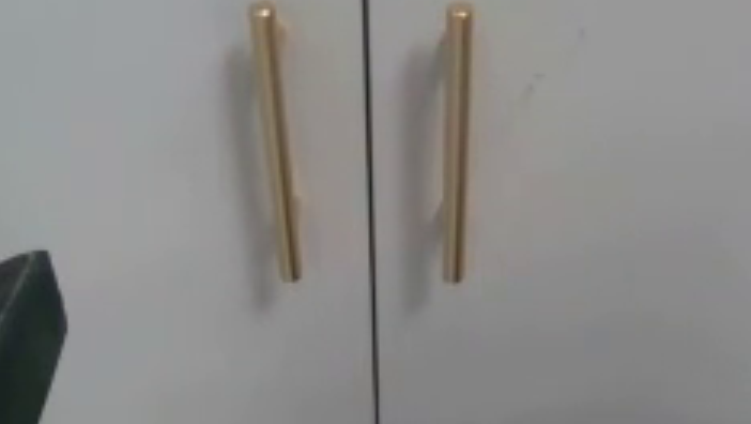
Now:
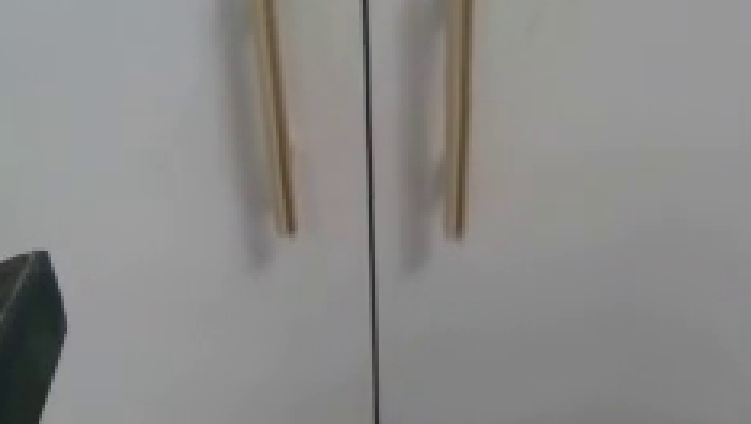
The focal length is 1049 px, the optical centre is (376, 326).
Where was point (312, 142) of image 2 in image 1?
[316, 192]
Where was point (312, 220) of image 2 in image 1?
[315, 267]
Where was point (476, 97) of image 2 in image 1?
[474, 151]
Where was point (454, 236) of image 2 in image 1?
[452, 280]
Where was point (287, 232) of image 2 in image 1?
[291, 279]
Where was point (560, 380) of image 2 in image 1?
[555, 413]
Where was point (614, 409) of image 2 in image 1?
out of view
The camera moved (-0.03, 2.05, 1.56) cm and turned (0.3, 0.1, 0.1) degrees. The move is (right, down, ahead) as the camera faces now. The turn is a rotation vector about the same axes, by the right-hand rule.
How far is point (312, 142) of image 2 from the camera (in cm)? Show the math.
Same point in image 1: (316, 192)
Lens distortion: small
Without the rotation = (316, 192) rotated by (-0.3, -0.1, -0.1) degrees = (314, 198)
Disparity in y = 198 - 142 = 56 px
Pixels from centre = 198 - 326 = -128 px
Depth = (focal length × move down - pixels from centre × move ahead) / disparity = (1049 × 2.05 - (-128) × 1.56) / 56 = (2150.45 - (-199.68)) / 56 = 2350.13 / 56 = 42.0 cm
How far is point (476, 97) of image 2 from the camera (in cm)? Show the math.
Same point in image 1: (474, 151)
Lens distortion: small
Without the rotation = (474, 151) rotated by (-0.3, -0.1, -0.1) degrees = (472, 156)
Disparity in y = 156 - 97 = 59 px
Pixels from centre = 156 - 326 = -170 px
Depth = (focal length × move down - pixels from centre × move ahead) / disparity = (1049 × 2.05 - (-170) × 1.56) / 59 = (2150.45 - (-265.2)) / 59 = 2415.65 / 59 = 40.9 cm
